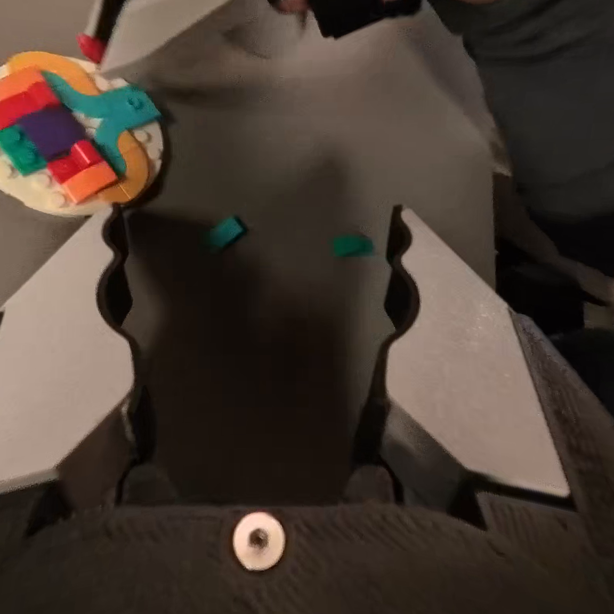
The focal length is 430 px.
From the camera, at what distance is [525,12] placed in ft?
0.544

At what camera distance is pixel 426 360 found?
3.28 inches

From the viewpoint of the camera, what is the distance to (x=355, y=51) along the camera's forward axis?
0.780ft

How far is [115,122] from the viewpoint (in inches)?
5.62

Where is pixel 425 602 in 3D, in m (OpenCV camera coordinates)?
(0.012, 0.030, 0.052)

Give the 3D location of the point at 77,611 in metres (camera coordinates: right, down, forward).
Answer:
(-0.024, 0.031, 0.047)

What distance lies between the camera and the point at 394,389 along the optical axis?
3.06 inches

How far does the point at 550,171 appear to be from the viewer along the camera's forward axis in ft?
0.823

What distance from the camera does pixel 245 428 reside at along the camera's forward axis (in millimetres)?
158

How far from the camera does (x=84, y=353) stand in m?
0.077

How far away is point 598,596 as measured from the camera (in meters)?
0.058

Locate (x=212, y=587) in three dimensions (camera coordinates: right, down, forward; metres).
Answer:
(-0.011, 0.030, 0.050)
